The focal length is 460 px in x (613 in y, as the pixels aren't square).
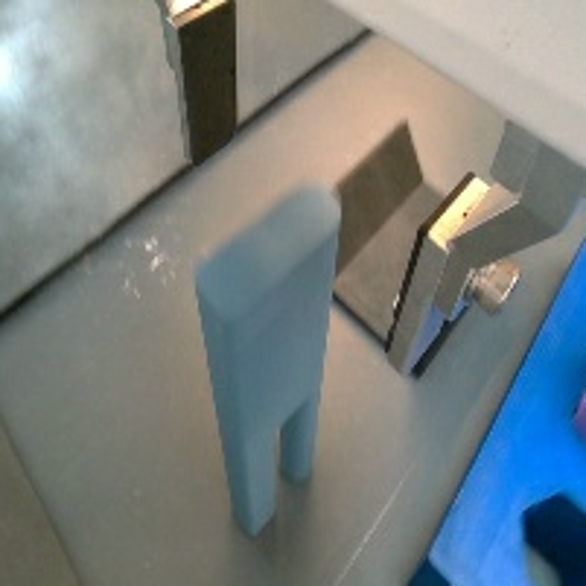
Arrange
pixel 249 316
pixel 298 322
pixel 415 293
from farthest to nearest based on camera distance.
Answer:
1. pixel 298 322
2. pixel 249 316
3. pixel 415 293

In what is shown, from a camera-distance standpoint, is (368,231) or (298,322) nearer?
(298,322)

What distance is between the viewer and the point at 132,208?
356mm

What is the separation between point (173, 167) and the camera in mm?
373

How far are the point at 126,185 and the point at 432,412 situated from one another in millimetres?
256

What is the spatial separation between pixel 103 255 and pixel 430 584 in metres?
0.277

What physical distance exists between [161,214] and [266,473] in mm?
211

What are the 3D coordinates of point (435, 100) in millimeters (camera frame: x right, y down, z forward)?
(136, -138, 450)

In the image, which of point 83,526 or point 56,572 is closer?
point 56,572

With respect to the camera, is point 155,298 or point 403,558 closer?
point 403,558

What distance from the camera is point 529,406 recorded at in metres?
0.235

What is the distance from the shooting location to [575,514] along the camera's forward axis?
215 millimetres

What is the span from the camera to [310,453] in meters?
0.251

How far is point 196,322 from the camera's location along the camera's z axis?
316 mm

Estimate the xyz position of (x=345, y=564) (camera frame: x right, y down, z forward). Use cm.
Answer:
(2.8, 11.0, 24.2)

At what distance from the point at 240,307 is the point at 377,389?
0.181 meters

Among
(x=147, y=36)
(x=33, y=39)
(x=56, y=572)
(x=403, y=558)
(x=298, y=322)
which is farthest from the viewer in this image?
(x=147, y=36)

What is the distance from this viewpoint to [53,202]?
32.5 centimetres

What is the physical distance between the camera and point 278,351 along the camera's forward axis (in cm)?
16.2

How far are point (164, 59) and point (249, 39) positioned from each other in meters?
0.083

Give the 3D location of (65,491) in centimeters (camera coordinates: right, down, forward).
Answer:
(-13.3, 8.7, 25.5)

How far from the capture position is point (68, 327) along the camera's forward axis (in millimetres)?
310

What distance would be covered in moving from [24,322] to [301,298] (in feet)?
0.811
